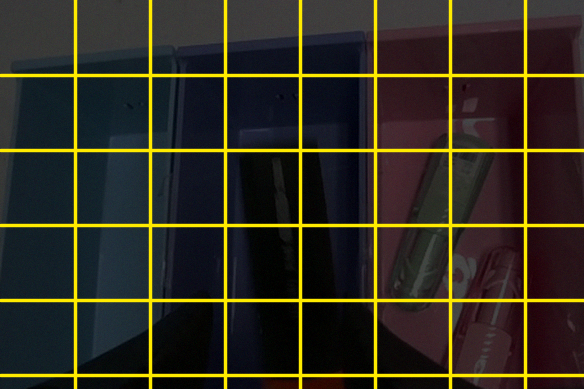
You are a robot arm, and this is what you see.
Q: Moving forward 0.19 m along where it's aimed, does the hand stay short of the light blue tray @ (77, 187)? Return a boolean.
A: false
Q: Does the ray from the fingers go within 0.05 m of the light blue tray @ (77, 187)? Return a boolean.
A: false
